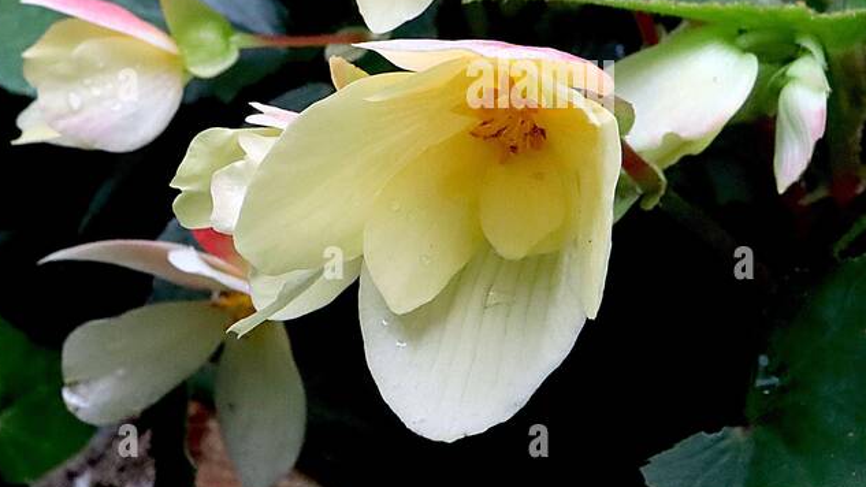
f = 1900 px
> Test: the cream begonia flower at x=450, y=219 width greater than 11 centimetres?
No
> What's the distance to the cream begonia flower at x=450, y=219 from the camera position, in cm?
I'd estimate 28.1 centimetres.
